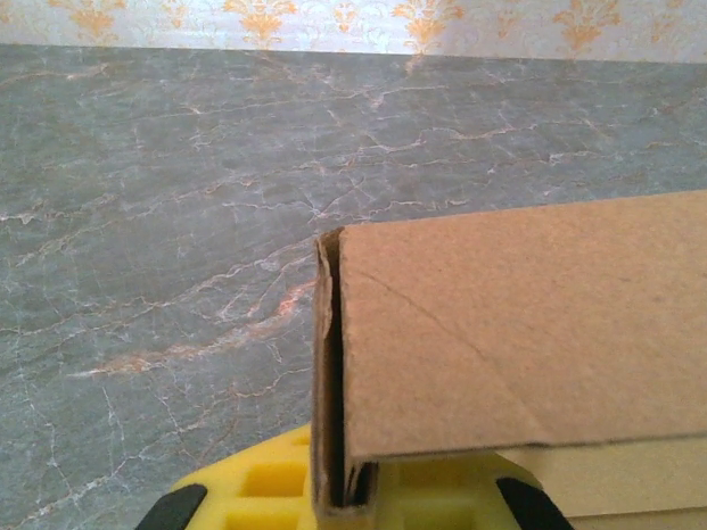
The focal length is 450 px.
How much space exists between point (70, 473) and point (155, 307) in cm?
7.8

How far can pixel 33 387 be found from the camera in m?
0.189

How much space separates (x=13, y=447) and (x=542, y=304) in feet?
0.679

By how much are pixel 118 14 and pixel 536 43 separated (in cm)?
36.8

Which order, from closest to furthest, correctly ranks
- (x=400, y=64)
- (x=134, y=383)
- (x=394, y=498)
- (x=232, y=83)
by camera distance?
(x=394, y=498) < (x=134, y=383) < (x=232, y=83) < (x=400, y=64)

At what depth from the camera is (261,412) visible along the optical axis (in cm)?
18.8

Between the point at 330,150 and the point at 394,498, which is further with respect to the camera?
the point at 330,150

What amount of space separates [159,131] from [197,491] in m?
0.302

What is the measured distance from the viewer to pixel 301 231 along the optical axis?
0.844 feet

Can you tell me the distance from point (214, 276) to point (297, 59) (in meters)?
0.246

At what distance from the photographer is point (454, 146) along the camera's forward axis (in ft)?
1.048

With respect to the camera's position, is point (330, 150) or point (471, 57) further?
point (471, 57)

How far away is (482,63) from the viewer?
405 millimetres

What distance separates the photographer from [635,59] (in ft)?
1.392

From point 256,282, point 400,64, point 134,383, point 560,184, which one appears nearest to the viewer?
point 134,383

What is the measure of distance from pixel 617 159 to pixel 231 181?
26.9 centimetres

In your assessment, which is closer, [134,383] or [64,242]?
[134,383]

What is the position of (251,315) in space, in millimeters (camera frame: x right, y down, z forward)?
(-50, 25, 218)

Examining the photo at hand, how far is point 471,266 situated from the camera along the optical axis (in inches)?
2.45

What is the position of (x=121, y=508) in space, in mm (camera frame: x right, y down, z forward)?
(-85, 90, 161)

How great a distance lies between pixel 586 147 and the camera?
328mm

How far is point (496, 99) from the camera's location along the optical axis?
1.195 feet

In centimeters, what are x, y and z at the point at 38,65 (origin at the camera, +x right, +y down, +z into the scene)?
(-26.1, -16.5, 36.3)
